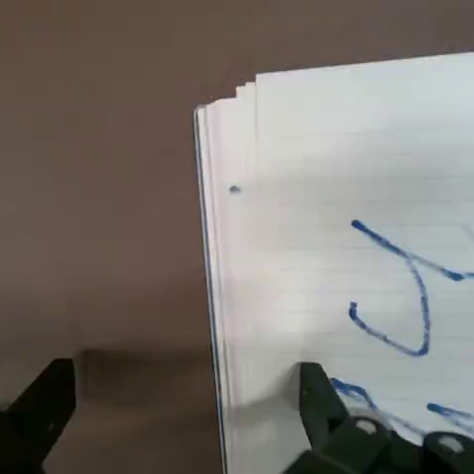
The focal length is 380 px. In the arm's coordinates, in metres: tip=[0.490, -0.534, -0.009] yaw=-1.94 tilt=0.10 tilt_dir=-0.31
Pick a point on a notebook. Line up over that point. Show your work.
Notebook: at (361, 185)
Where the gripper would land: (188, 366)
Error right in the picture ≈ 0.064 m
Error up in the picture ≈ 0.071 m
Picture right, in the arm's axes = (cos(yaw), sin(yaw)) = (cos(-1.94), sin(-1.94)) = (-0.361, -0.933)
Picture up, in the arm's axes = (-sin(yaw), cos(yaw)) = (0.933, -0.361)
Move = error right * picture right + error up * picture up = 0.064 * (-0.361, -0.933) + 0.071 * (0.933, -0.361) = (0.043, -0.085) m
Goal = tip + move = (0.490, -0.534) + (0.043, -0.085) = (0.533, -0.619) m
Length of the move = sqrt(0.043^2 + (-0.085)^2) = 0.095 m
Lined up already (within 0.02 m)? 0.095 >= 0.02, so no
